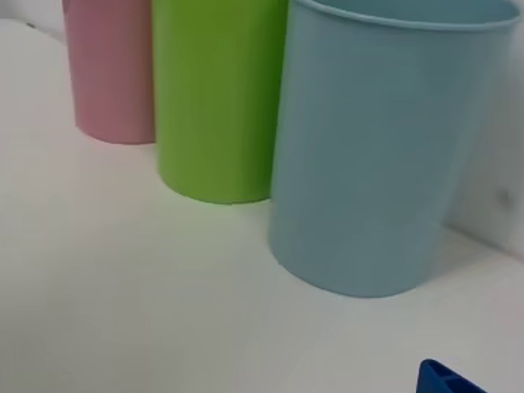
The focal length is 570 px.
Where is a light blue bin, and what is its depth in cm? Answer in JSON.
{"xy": [380, 105], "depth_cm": 37.4}
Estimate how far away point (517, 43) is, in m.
0.459
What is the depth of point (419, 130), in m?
0.379
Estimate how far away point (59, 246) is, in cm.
50.8
